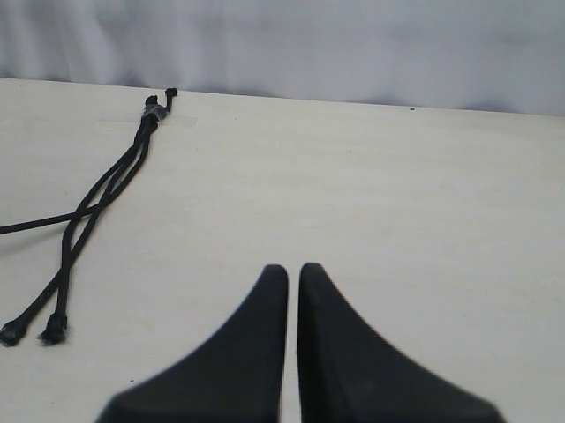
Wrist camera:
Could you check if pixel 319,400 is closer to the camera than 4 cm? no
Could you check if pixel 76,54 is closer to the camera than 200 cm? yes
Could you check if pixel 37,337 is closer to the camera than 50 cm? yes
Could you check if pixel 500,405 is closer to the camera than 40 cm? yes
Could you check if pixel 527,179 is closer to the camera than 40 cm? no
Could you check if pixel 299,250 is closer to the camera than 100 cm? yes
